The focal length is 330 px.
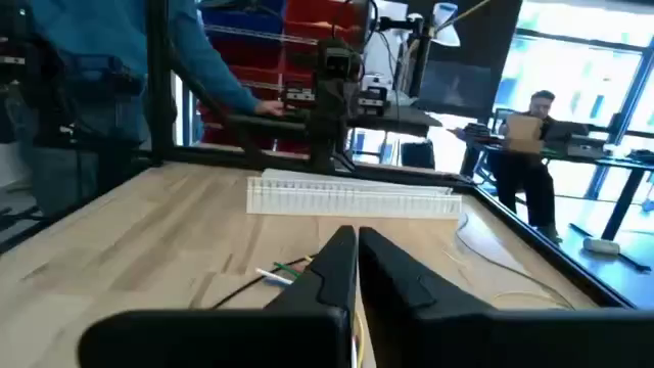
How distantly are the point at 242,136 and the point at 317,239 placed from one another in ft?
1.193

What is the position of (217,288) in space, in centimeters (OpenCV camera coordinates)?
(-12.2, 11.4, 36.4)

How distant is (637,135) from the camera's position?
328.0cm

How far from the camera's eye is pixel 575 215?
3.328 metres

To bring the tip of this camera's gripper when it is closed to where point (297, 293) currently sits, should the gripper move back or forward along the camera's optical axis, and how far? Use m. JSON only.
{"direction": "back", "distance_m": 0.047}

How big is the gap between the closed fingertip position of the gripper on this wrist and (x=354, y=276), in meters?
0.037

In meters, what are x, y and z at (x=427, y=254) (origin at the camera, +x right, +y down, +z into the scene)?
(0.147, 0.101, 0.489)

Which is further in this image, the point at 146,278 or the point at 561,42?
the point at 561,42

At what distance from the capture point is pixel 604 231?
9.784ft

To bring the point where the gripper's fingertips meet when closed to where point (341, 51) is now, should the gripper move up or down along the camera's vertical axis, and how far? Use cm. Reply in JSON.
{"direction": "up", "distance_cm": 25.4}

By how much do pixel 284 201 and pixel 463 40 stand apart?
10.001 feet

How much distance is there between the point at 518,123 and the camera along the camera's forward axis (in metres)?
2.176

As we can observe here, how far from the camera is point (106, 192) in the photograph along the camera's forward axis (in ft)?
1.814

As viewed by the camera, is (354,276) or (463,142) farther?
(463,142)

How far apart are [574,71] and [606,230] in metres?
1.543

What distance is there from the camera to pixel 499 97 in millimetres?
3283

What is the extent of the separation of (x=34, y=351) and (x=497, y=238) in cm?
60.9

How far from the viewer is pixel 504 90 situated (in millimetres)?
3262

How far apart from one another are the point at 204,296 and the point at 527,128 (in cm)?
237.2

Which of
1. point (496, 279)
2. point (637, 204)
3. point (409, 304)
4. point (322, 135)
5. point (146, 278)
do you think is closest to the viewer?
point (409, 304)

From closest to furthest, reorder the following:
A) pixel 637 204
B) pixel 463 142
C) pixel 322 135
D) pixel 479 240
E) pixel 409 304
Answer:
pixel 409 304
pixel 479 240
pixel 322 135
pixel 463 142
pixel 637 204

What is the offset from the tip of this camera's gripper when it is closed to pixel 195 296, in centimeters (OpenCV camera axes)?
(-15.0, 9.9, 23.9)

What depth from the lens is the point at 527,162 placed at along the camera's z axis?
2420 millimetres

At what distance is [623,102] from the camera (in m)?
3.267

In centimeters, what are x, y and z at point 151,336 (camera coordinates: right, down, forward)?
(-1.8, 1.6, 3.4)

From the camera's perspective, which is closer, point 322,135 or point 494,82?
point 322,135

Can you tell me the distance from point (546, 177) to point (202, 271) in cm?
272.2
